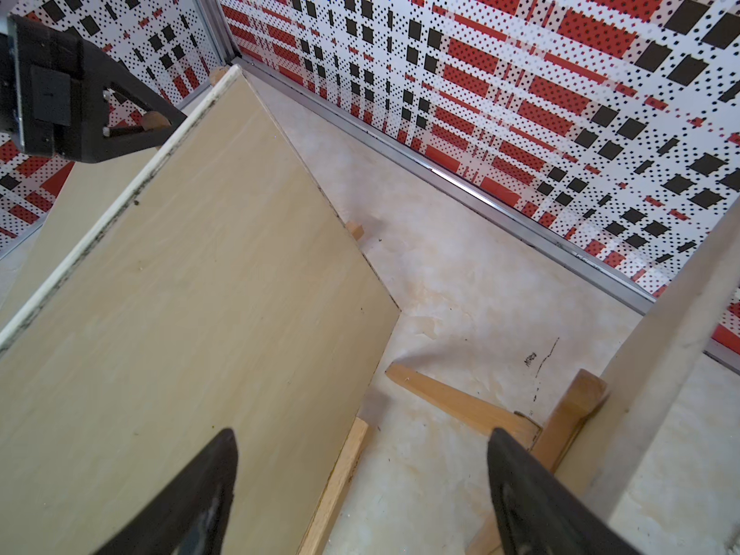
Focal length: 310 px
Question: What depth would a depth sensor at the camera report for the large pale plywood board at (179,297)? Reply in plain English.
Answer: In camera coordinates, the large pale plywood board at (179,297) has a depth of 16.5 centimeters.

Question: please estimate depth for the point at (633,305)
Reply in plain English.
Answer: The range from the camera to the point at (633,305) is 47.3 centimeters.

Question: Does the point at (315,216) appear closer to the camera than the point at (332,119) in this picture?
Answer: Yes

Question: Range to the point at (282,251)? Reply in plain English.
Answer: Measured from the camera, the point at (282,251) is 21.8 centimeters away.

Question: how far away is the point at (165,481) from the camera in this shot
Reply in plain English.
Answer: The camera sees the point at (165,481) at a depth of 17.9 centimeters.

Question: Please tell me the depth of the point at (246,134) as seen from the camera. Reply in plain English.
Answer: Looking through the camera, the point at (246,134) is about 17.8 centimeters away.

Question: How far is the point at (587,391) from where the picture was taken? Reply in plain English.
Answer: The depth of the point at (587,391) is 18.1 centimeters.

